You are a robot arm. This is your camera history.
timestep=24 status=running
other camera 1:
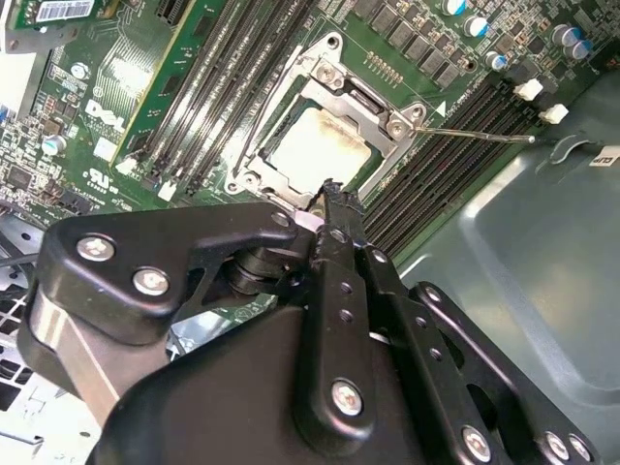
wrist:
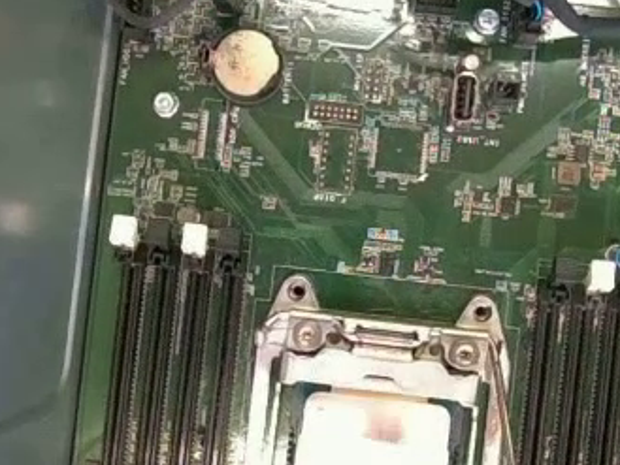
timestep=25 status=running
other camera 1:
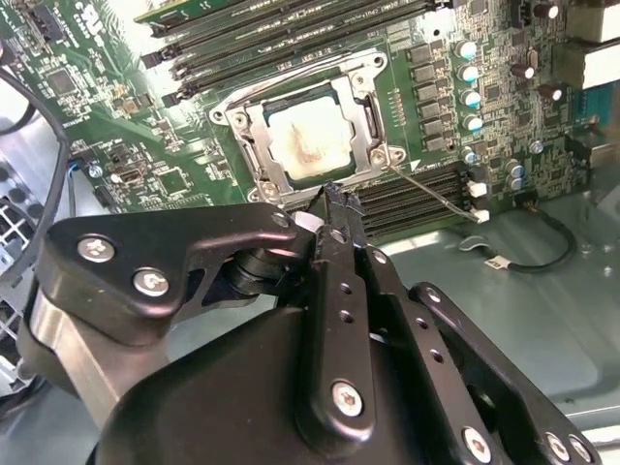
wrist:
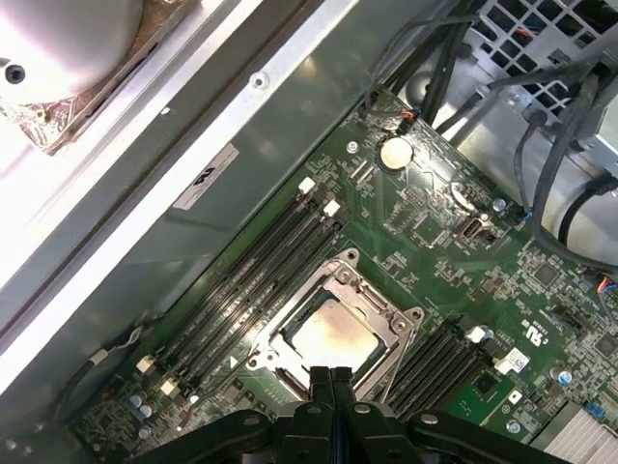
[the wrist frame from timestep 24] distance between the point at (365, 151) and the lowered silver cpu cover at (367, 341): 2.2 inches
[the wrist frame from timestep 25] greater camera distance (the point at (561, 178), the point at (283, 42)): the point at (561, 178)
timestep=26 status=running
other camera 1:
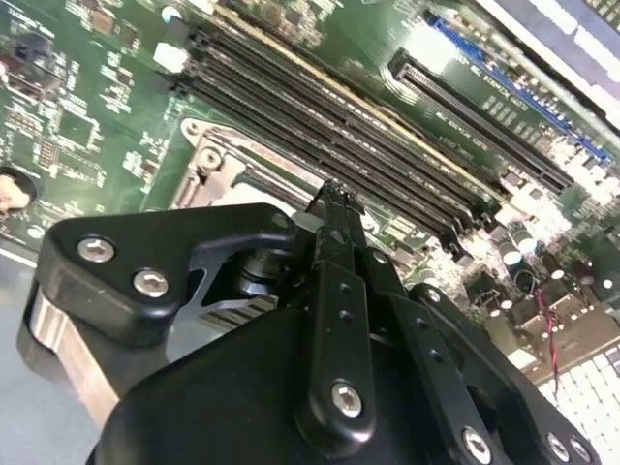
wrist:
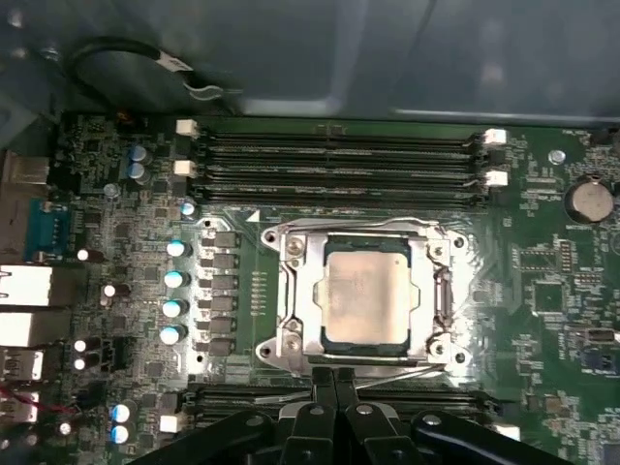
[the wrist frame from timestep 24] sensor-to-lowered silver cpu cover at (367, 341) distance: 8.6 inches
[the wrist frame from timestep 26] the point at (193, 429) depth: 6.9 inches
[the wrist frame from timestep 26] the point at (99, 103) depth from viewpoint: 6.7 inches
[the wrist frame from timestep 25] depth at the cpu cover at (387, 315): 9.5 inches
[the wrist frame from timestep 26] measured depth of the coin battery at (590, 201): 7.4 inches
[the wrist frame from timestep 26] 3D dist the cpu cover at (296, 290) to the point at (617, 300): 6.3 inches
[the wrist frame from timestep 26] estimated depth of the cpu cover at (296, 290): 7.2 inches
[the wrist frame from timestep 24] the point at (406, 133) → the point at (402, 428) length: 3.4 inches
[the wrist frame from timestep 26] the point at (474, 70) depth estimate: 6.1 inches
